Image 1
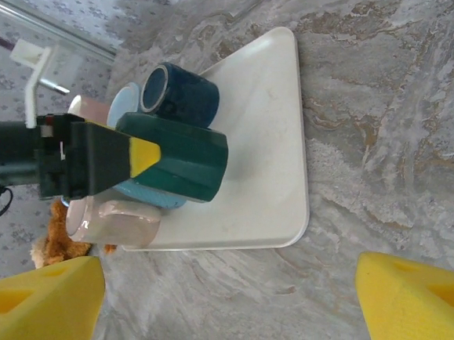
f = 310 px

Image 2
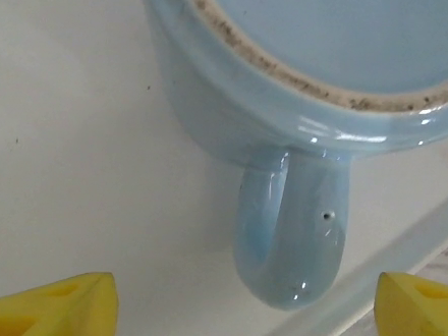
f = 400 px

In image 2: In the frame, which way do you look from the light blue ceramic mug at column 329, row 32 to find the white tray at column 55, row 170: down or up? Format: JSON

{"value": "down"}

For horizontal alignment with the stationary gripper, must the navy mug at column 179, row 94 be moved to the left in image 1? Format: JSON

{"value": false}

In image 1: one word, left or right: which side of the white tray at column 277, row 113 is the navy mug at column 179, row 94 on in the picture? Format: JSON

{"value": "left"}

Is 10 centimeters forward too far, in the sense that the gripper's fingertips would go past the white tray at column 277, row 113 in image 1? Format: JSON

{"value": false}

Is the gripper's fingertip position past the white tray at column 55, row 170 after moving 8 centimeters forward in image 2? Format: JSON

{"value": true}

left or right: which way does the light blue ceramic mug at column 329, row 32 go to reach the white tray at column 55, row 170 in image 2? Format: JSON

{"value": "left"}

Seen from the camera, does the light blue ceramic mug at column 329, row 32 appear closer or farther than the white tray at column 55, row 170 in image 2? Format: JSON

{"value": "closer"}

